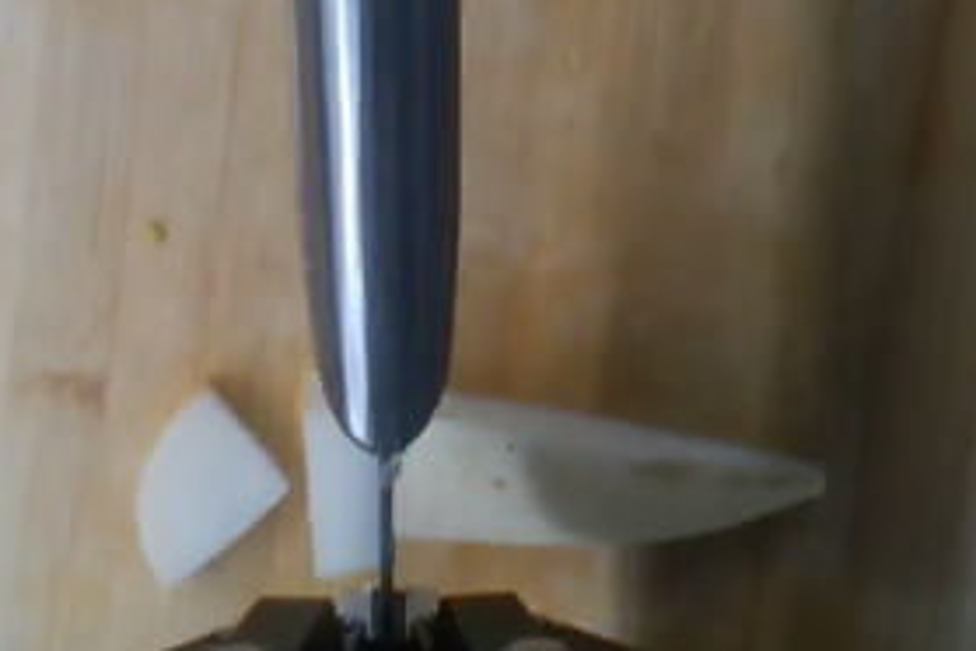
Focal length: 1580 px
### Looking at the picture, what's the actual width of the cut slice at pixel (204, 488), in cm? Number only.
3.1

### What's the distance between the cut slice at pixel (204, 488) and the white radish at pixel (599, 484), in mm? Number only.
82

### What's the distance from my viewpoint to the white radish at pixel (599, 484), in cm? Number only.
31.4

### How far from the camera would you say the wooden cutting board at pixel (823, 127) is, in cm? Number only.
31.9

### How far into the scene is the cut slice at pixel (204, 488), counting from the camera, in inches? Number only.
12.9

